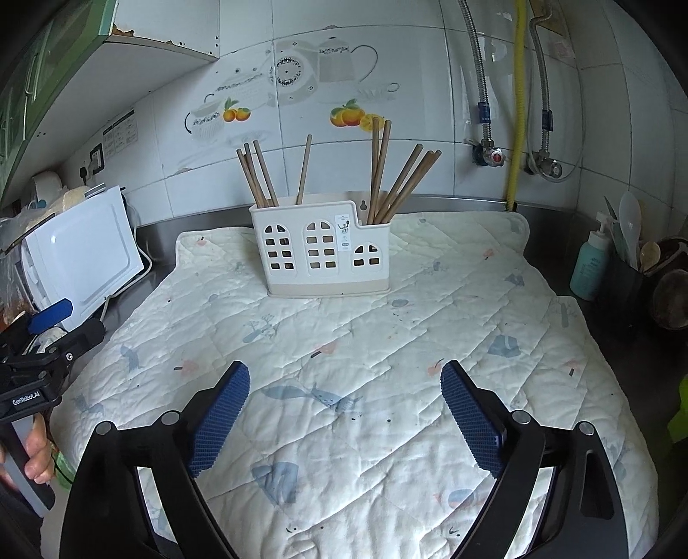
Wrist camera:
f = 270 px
What would you say the width of the utensil holder at pixel [316, 249] is?

~18.5 centimeters

What is the distance between the camera and the utensil holder at pixel [316, 249]?

~36.0 centimeters

